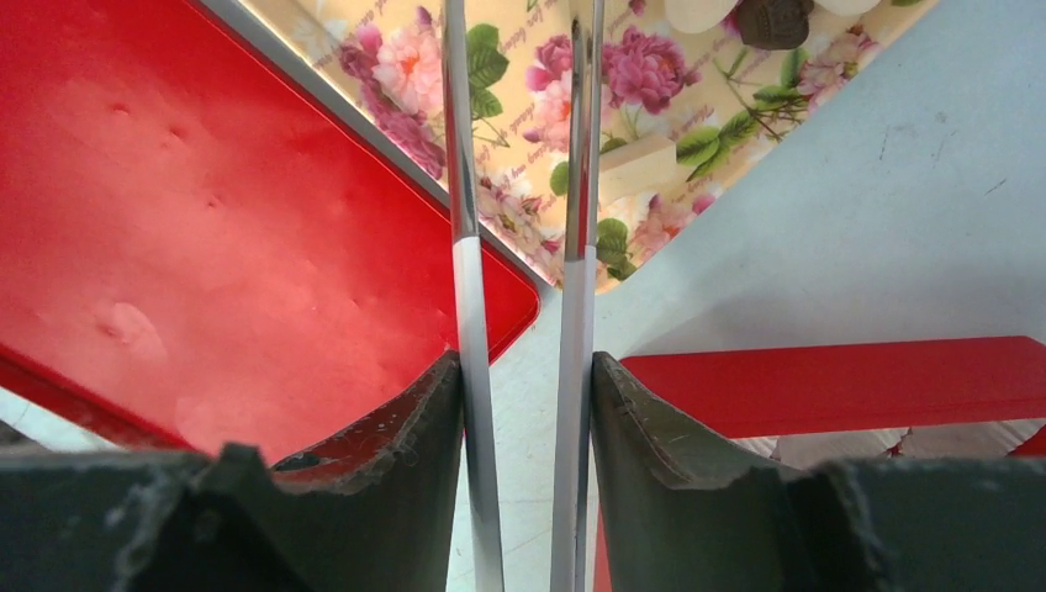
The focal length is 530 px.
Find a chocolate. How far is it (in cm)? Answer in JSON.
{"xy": [786, 25], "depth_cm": 20.8}
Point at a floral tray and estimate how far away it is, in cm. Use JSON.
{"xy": [717, 93], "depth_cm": 22.3}
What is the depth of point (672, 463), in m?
0.07
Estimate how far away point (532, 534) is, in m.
0.33
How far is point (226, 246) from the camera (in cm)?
23.5
